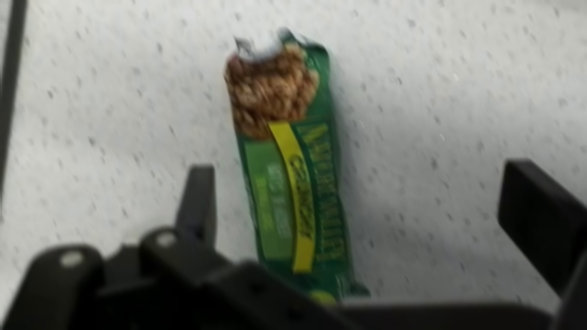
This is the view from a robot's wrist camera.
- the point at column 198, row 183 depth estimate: 5.7 inches
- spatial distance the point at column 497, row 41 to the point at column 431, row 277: 4.4 inches
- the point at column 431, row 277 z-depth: 10.1 inches
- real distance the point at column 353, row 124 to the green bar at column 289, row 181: 1.6 inches
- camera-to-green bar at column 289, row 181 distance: 8.4 inches
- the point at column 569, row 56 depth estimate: 8.6 inches
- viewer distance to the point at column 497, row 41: 8.6 inches
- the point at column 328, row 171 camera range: 8.4 inches
